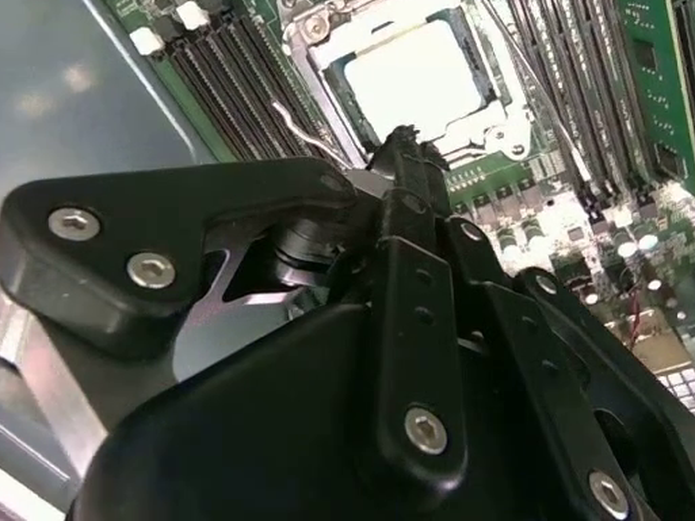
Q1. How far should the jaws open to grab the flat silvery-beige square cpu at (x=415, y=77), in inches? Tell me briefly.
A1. The flat silvery-beige square cpu at (x=415, y=77): about 1.7 inches.

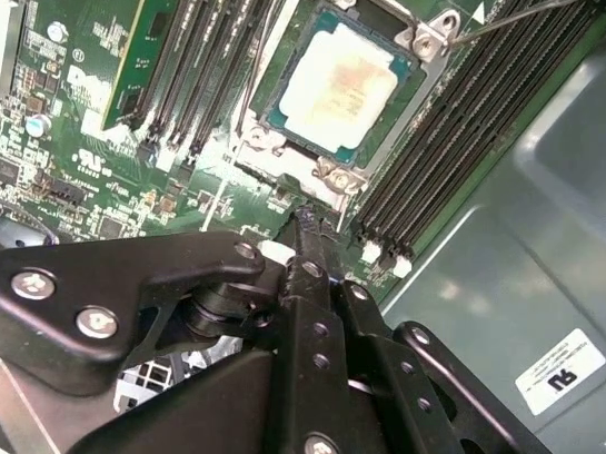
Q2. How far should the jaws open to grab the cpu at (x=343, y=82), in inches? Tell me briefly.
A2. The cpu at (x=343, y=82): about 1.7 inches.

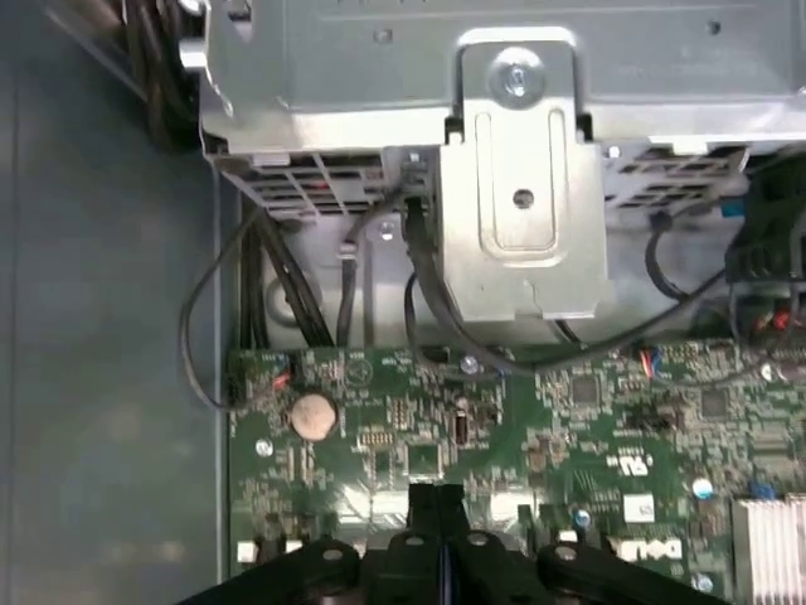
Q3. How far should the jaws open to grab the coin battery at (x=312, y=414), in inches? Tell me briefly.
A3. The coin battery at (x=312, y=414): about 0.8 inches.

